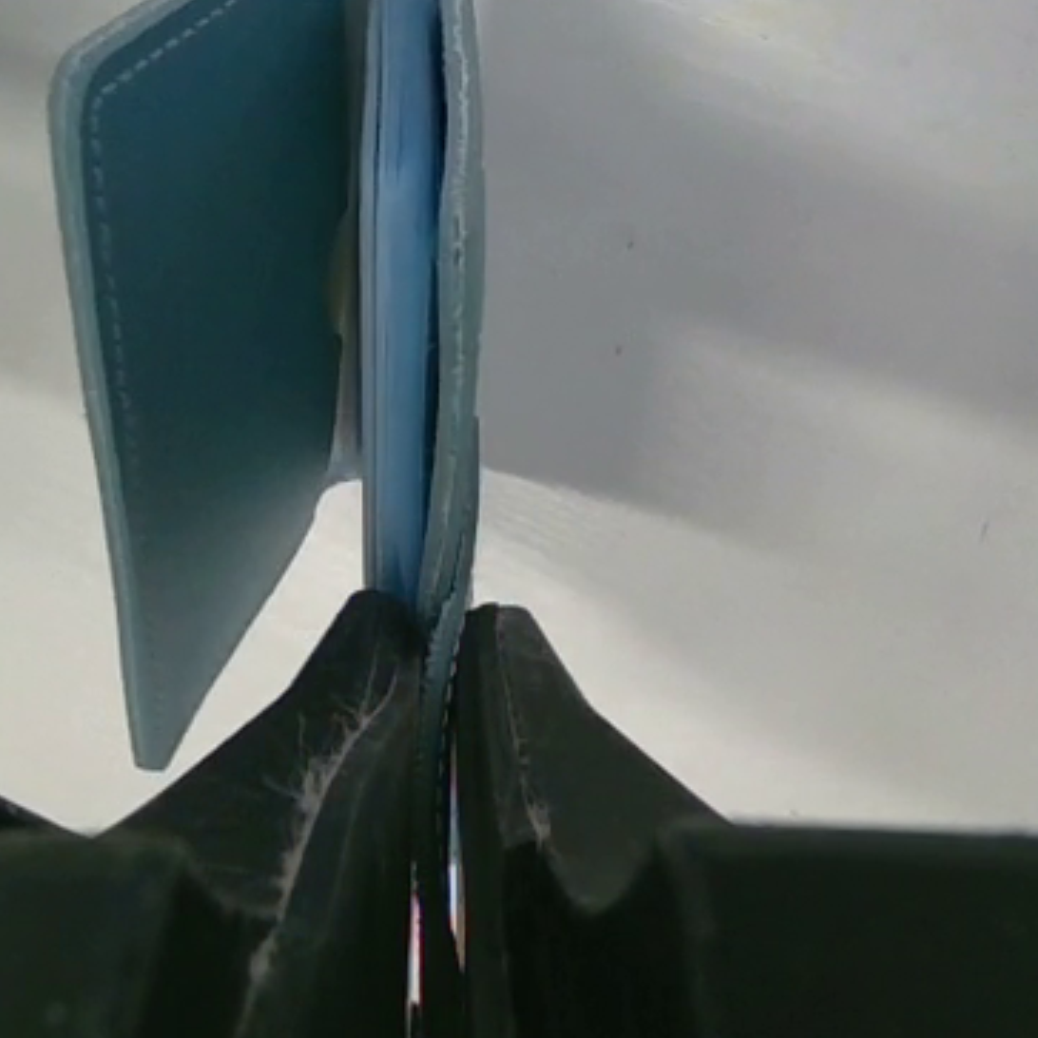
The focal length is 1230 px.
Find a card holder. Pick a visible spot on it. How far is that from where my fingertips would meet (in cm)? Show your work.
Where the fingertips would meet: pixel (440, 605), depth ≈ 14.9 cm
Card holder: pixel (215, 104), depth ≈ 13.3 cm
Forward = object depth - fingertip depth = 13.3 - 14.9 = -1.6 cm
Right of the fingertips ≈ -2.4 cm
Down from the fingertips ≈ -5.6 cm
Total distance = √(forward² + right² + down²) = √((-1.6)² + (-2.4)² + (-5.6)²) = 6.3 cm
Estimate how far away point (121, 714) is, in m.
0.30
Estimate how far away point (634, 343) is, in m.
0.21
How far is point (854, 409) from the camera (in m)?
0.20
